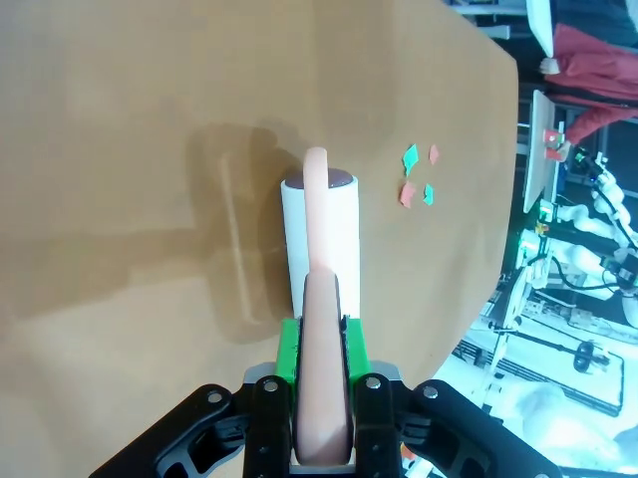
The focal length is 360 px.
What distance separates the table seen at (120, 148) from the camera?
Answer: 0.141 metres
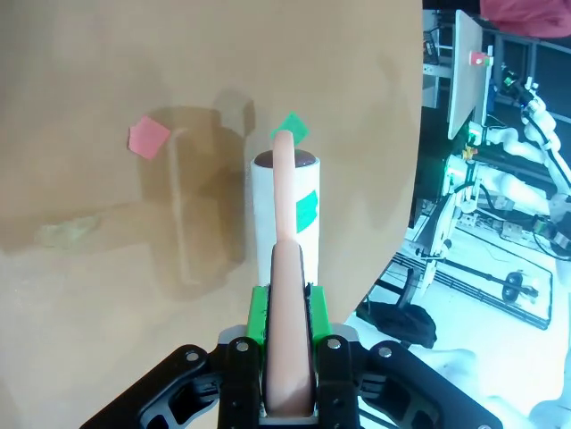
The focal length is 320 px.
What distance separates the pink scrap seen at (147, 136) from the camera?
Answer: 0.166 metres
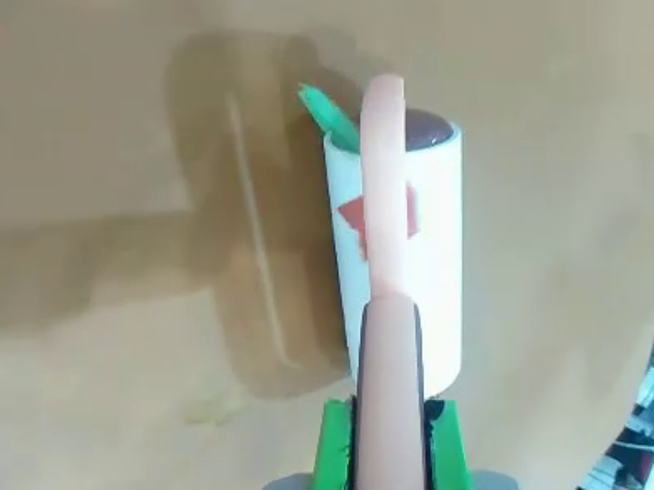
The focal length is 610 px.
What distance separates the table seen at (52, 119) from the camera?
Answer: 0.145 metres
